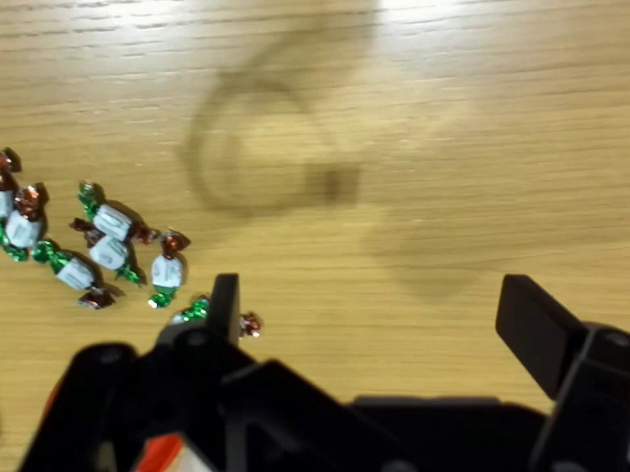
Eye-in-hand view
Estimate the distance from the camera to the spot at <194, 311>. About 0.343 m.
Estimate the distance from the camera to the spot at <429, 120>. About 0.298 m.
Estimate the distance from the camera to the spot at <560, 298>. About 0.363 m.
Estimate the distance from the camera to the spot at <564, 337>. About 0.131 m.
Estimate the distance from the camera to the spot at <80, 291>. About 0.336 m.
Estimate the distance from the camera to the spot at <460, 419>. About 0.093 m.
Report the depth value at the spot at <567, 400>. About 0.091 m.
